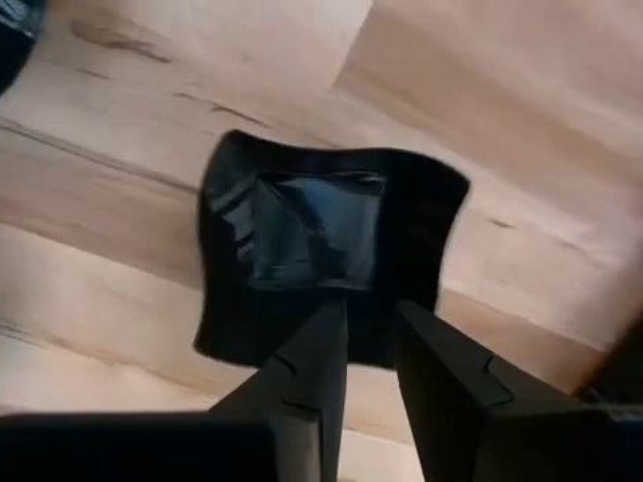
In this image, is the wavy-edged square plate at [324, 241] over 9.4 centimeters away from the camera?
yes

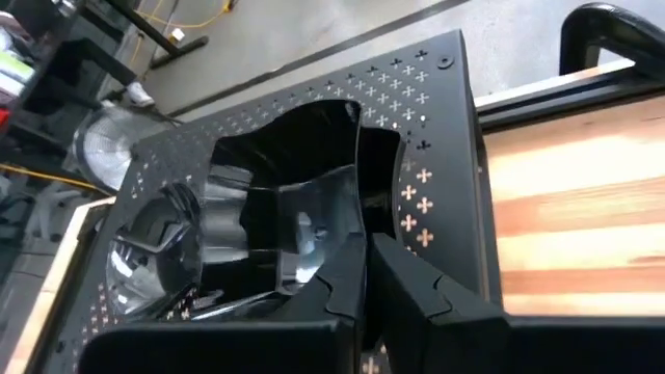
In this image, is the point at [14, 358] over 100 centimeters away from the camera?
no

